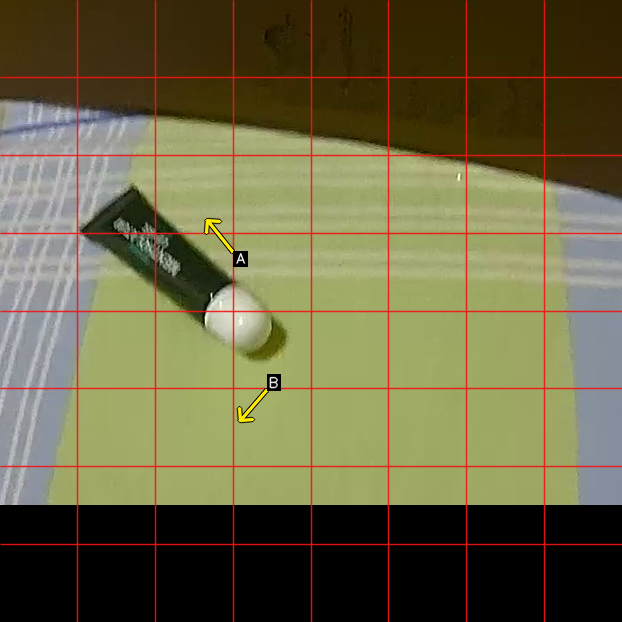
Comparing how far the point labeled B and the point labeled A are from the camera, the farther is the point labeled A.
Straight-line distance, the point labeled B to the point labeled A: 7 cm.
